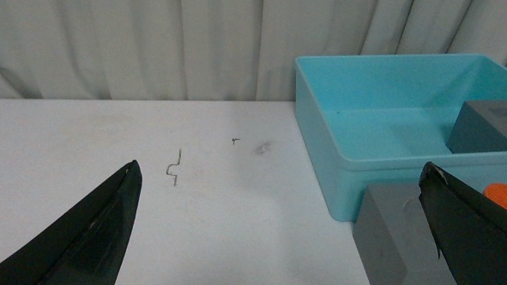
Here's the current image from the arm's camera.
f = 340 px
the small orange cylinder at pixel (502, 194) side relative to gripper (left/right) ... right
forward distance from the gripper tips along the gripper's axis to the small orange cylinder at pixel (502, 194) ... 15.5 centimeters
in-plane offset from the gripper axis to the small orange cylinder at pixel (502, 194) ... 24.0 centimeters to the right, 17.7 centimeters down
